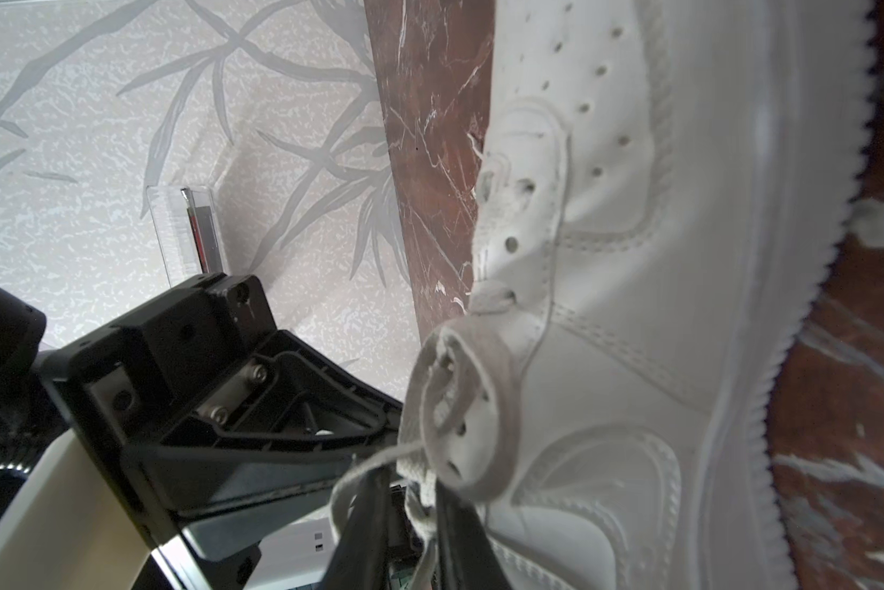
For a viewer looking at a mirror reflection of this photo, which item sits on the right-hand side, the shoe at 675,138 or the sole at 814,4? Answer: the shoe
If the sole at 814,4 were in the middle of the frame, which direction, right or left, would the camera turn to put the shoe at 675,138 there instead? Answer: left
